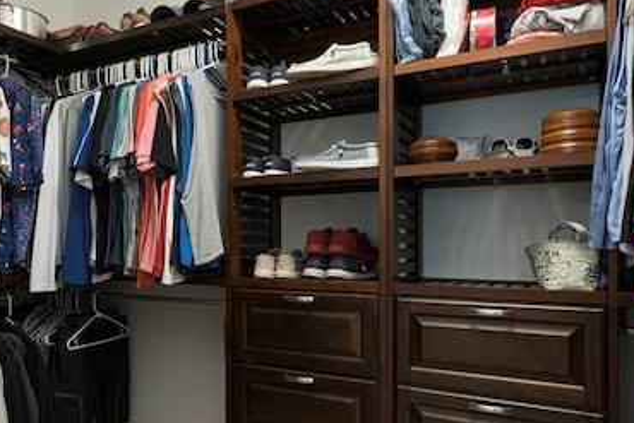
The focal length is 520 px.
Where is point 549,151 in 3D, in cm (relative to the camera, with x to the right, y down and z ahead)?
(63, -16, 157)

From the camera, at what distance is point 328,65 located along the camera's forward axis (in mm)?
1775

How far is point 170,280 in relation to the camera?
1.85 metres

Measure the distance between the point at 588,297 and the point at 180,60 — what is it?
1.69m

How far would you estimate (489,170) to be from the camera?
1572 mm

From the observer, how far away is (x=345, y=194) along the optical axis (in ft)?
7.01

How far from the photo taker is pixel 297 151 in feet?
7.39

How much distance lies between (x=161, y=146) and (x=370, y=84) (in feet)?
2.51

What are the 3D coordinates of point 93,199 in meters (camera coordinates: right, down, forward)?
(-0.94, -0.05, 2.08)

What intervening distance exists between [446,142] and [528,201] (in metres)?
0.40

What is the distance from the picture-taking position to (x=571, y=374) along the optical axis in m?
1.43

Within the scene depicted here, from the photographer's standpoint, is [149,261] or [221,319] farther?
[221,319]

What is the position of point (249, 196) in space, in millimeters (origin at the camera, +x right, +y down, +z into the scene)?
(-280, -58, 2080)

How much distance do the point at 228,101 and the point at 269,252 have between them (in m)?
0.58

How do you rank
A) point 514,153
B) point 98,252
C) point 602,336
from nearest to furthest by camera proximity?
point 602,336, point 514,153, point 98,252

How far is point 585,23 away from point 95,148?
5.44 feet

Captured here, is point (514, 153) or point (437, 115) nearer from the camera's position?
point (514, 153)

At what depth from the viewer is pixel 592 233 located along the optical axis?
4.63 feet

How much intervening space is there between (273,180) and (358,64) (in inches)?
18.4

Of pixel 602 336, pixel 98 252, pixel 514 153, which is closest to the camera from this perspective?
pixel 602 336

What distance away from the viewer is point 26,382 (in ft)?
6.07

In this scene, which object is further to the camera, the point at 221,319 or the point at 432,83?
the point at 221,319

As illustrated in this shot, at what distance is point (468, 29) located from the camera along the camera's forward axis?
1.69 m
